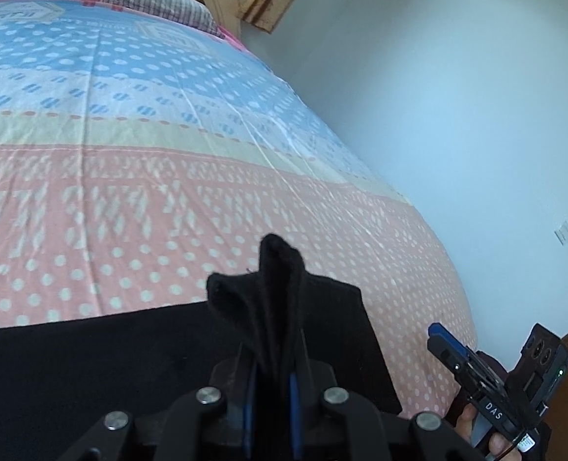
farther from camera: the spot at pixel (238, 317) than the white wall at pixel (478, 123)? Nope
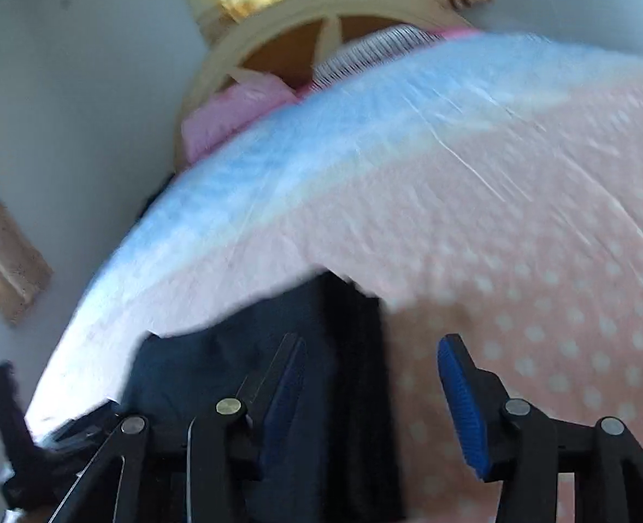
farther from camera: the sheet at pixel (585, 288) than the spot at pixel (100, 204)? Nope
